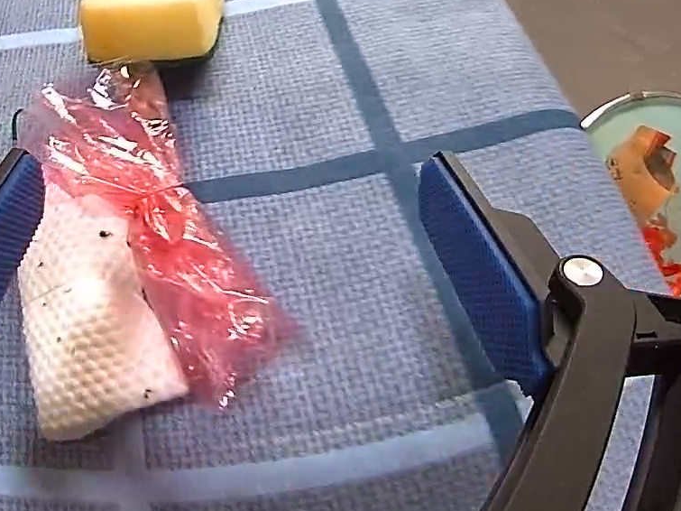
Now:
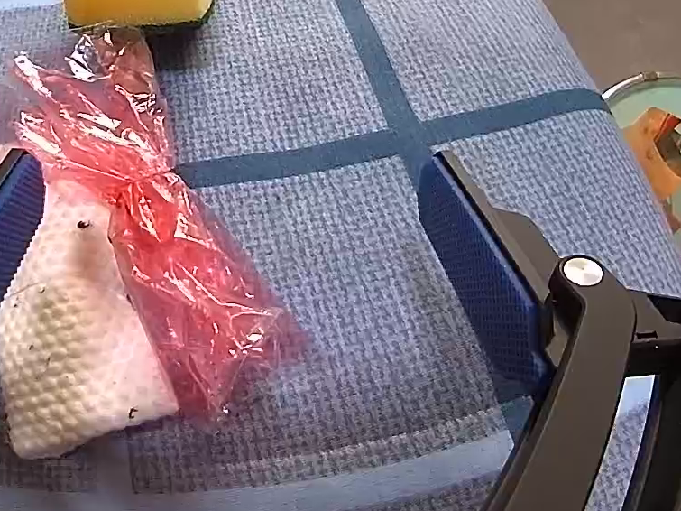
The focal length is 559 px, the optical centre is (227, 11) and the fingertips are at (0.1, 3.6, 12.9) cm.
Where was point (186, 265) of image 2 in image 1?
[194, 263]
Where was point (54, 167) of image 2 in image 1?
[79, 183]
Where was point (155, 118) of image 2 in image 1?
[167, 141]
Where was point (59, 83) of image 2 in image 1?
[81, 111]
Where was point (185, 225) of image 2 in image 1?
[193, 229]
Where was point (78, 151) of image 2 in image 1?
[99, 169]
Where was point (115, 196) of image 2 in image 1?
[132, 207]
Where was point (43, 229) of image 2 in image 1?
[69, 238]
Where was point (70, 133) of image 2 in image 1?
[93, 154]
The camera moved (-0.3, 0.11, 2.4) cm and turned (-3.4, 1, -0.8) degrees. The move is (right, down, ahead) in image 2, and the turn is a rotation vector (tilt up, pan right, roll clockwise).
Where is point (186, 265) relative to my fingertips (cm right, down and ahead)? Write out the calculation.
Same point in image 1: (194, 263)
Lens distortion: large, but it has little effect on this depth
Corrected for the turn = (194, 263) rotated by (3.4, -1, 0.8) degrees = (182, 224)
Disparity in y = 224 - 265 = -41 px
Pixels from centre = 224 - 11 = 213 px
Depth = (focal length * move down - pixels from centre * move ahead) / disparity = (559 * 0.11 - 213 * 2.4) / (-41) = (61.49 - 511.2) / (-41) = -449.71 / (-41) = 11.0 cm
Right of the camera ~ -0.9 cm
Down from the camera ~ 5.4 cm
From the fingertips = (right, down, depth) - fingertips = (-0.9, 5.4, 11.0) - (0.1, 3.6, 12.9) = (-1.0, 1.8, -1.9) cm
Between the fingers? maybe
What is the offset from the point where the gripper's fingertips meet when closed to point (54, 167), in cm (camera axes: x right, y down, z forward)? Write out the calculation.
Same point in image 1: (79, 183)
Lens distortion: too large to triangulate
Depth ~ 14.8 cm
Right of the camera ~ -4.9 cm
Down from the camera ~ 4.4 cm
From the fingertips = (right, down, depth) - fingertips = (-4.9, 4.4, 14.8) - (0.1, 3.6, 12.9) = (-5.0, 0.8, 1.9) cm
Between the fingers? no
